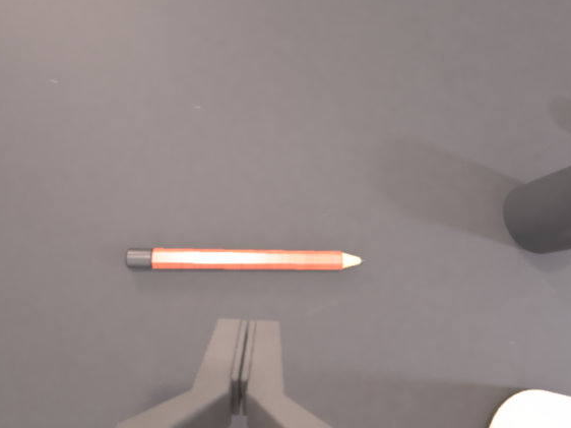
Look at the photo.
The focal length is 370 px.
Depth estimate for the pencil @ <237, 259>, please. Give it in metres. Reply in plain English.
The pencil @ <237, 259> lies at roughly 0.196 m from the camera.
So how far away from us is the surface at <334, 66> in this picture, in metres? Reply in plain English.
From the viewpoint of this photo, the surface at <334, 66> is 0.253 m away.
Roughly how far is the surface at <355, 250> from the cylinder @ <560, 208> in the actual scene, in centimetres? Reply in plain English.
The estimated distance from the cylinder @ <560, 208> to the surface at <355, 250> is 11.7 cm.
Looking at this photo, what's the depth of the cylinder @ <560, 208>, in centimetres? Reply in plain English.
The range from the camera to the cylinder @ <560, 208> is 21.0 cm.
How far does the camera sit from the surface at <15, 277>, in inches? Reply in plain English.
The surface at <15, 277> is at a depth of 7.1 in.
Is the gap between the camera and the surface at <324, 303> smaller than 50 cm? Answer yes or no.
Yes
